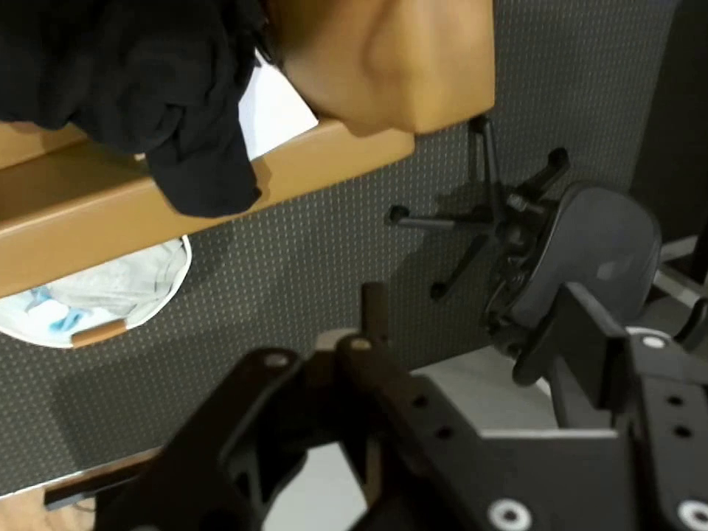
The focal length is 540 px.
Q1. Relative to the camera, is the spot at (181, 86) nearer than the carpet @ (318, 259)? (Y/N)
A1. Y.

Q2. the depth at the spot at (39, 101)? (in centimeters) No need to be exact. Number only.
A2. 78

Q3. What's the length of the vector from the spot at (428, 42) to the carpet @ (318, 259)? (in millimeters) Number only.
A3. 1169

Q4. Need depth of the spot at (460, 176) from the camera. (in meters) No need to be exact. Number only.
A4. 1.85

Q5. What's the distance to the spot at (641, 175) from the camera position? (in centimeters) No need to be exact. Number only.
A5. 215

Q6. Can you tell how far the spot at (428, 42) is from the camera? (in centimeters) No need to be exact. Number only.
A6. 67

